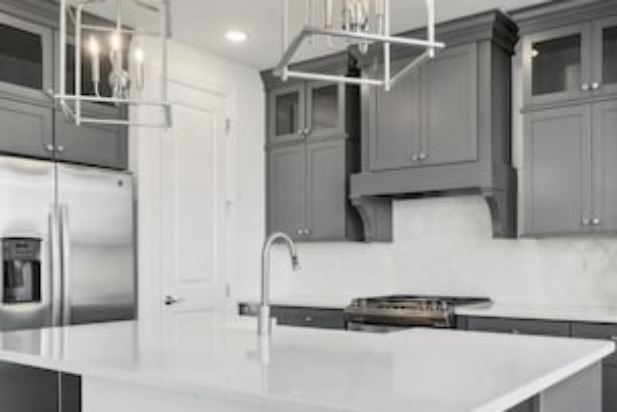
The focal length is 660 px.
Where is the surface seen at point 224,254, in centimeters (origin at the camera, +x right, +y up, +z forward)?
(-61, -37, 499)

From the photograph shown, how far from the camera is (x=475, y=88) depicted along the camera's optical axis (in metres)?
4.06

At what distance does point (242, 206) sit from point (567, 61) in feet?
8.32

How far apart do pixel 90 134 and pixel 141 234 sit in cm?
70

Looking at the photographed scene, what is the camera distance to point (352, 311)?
414cm

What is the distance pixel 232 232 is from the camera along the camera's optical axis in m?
5.06

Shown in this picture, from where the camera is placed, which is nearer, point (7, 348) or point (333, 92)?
point (7, 348)

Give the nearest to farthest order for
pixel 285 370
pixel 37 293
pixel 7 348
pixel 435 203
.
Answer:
pixel 285 370
pixel 7 348
pixel 37 293
pixel 435 203

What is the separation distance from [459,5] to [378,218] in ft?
5.13

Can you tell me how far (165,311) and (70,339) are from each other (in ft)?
7.75

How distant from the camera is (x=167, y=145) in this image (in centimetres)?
462

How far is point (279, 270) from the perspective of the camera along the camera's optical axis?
5.45 metres

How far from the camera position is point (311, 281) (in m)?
5.27

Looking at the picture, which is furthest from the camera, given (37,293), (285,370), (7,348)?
(37,293)

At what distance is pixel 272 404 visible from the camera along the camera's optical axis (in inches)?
51.8

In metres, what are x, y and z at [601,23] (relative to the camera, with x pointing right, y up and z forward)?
(1.65, 1.01, 3.70)

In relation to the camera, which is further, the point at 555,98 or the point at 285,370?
the point at 555,98

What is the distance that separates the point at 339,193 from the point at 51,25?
2.06 meters

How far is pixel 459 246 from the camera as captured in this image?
175 inches

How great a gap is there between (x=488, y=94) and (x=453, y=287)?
1.30 m

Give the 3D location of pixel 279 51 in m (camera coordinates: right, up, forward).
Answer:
(-0.19, 1.07, 4.84)

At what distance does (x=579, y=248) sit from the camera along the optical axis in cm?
392

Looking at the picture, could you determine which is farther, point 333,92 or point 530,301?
point 333,92
